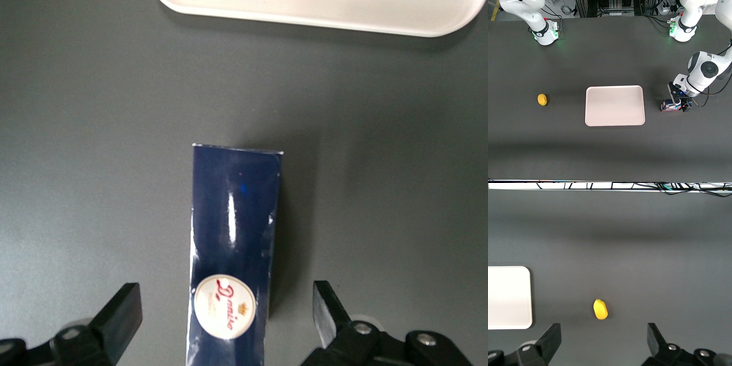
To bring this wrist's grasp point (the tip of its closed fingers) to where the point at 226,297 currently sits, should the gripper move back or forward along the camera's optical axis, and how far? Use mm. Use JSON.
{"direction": "back", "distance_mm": 35}

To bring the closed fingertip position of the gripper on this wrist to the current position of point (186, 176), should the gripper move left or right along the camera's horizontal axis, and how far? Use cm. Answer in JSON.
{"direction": "left", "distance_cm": 3.6}

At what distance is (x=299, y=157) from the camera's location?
23.1cm

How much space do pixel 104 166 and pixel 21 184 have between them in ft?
0.255

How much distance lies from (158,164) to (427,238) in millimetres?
220

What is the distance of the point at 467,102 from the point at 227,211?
0.206 m

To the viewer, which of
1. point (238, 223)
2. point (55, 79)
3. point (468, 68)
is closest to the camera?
point (238, 223)

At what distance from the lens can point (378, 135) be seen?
0.224 m

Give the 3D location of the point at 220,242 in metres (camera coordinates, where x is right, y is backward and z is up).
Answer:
(-0.011, -0.127, -0.024)

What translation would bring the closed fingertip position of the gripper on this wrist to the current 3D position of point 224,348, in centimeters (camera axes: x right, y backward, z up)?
(0.2, 3.0, -2.1)

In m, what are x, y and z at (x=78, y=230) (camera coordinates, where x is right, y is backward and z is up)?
(-0.145, -0.254, -0.038)

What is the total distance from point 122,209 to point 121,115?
78mm

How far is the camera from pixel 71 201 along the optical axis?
252 millimetres

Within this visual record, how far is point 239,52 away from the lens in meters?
0.228

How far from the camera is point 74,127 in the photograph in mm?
246

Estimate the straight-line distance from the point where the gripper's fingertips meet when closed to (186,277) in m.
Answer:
0.096

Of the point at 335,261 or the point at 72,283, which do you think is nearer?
the point at 335,261

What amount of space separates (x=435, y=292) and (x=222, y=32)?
0.262 meters

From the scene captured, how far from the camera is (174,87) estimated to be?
235mm

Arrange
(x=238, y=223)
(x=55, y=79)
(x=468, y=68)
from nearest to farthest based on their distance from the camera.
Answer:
1. (x=238, y=223)
2. (x=468, y=68)
3. (x=55, y=79)

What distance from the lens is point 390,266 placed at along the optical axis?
232mm

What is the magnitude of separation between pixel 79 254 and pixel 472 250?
12.62 inches

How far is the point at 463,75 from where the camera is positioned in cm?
21.4

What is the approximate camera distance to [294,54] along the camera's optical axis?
224 mm

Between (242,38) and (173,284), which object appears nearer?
(242,38)

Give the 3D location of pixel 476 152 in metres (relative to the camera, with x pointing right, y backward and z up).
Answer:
(0.170, -0.218, 0.026)

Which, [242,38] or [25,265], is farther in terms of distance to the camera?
[25,265]
